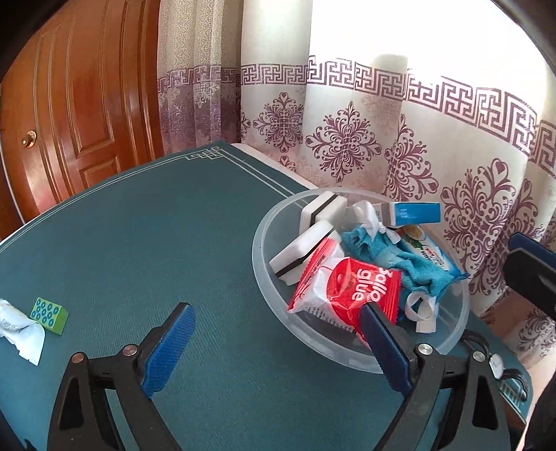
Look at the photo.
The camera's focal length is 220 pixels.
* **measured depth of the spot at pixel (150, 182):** 33.8 cm
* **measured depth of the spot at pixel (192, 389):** 11.1 cm
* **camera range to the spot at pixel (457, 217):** 18.6 cm
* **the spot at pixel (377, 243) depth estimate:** 16.8 cm
